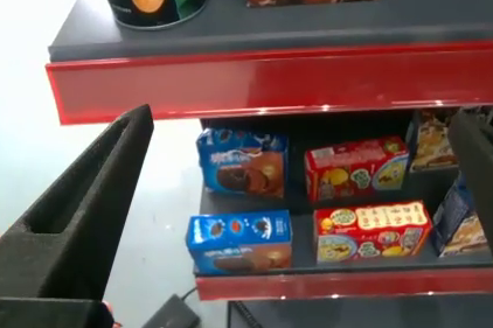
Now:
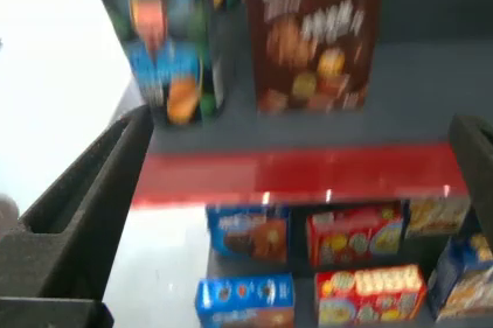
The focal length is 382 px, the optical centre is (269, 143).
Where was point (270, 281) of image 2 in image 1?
[265, 218]
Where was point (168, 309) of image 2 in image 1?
[163, 251]
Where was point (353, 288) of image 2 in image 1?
[354, 225]
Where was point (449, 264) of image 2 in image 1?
[457, 199]
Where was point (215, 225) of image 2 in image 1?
[207, 161]
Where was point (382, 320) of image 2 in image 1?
[384, 255]
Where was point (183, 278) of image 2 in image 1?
[180, 219]
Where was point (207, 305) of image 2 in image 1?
[199, 241]
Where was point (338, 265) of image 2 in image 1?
[338, 200]
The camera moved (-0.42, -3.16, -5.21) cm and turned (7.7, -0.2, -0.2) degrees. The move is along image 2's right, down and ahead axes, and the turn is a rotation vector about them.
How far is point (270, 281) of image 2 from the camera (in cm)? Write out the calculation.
Match in image 1: (265, 218)
Lens distortion: small
Corrected for the turn = (265, 218) rotated by (-7.7, 0.2, 0.2) degrees = (266, 273)
Disparity in y = 273 - 281 = -8 px, too small to triangulate
Estimated depth: about 55.8 cm
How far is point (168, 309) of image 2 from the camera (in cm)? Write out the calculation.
Match in image 1: (163, 251)
Lens distortion: small
Corrected for the turn = (163, 251) rotated by (-7.7, 0.2, 0.2) degrees = (159, 308)
Disparity in x = 159 - 168 = -9 px, too small to triangulate
Estimated depth: about 115.1 cm
